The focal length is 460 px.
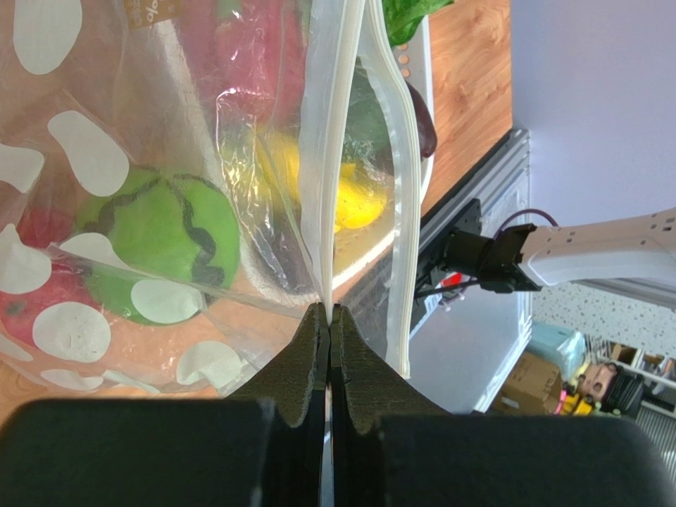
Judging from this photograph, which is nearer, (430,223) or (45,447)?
(45,447)

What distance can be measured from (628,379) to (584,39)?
400.6 centimetres

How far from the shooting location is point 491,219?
806 millimetres

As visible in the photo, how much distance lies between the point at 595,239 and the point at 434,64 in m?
0.279

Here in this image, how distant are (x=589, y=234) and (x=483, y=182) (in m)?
0.255

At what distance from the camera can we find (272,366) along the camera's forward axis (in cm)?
9.2

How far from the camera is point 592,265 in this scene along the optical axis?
0.505m

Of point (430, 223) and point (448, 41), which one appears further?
point (430, 223)

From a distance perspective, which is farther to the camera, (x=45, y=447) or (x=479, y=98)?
(x=479, y=98)

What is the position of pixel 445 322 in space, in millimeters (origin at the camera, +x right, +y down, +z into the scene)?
(178, 115, 763)

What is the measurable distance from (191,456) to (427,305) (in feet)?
2.257

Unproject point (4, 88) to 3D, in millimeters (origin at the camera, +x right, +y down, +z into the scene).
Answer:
(-184, -91, 247)

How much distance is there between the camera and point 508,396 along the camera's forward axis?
333.9 cm

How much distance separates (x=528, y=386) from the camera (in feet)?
10.680

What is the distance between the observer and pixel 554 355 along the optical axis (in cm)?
330.5

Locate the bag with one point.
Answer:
(2, 212)

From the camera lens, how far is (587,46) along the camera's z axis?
0.677 metres

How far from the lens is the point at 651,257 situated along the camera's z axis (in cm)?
44.3
